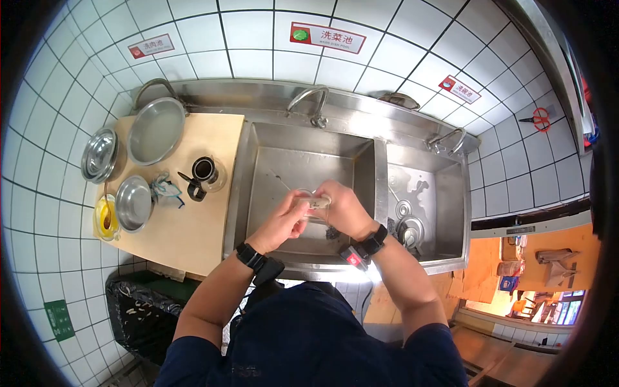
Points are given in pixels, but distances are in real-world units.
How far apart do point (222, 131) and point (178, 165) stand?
0.696ft

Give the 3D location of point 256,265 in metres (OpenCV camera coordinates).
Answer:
(-0.093, 0.149, 0.363)

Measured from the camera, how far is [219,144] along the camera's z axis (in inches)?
25.78

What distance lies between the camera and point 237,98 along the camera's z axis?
722mm

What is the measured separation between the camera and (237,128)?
2.238 ft

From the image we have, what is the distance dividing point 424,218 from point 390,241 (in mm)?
796

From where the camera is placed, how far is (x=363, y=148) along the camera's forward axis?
2.845ft

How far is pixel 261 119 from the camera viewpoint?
72.6 cm

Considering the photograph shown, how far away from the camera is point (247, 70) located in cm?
60.4

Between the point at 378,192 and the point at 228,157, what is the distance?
56.4 cm

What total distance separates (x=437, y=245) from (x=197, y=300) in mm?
1151

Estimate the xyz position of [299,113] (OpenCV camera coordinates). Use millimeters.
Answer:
(-17, -303, 743)

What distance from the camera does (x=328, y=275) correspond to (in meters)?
1.43

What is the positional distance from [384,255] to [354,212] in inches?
4.07

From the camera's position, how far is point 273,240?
14.42 inches

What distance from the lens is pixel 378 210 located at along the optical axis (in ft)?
2.31

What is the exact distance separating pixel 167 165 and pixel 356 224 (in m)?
0.69

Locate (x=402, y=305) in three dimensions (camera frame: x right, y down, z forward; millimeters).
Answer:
(201, 236, 319)
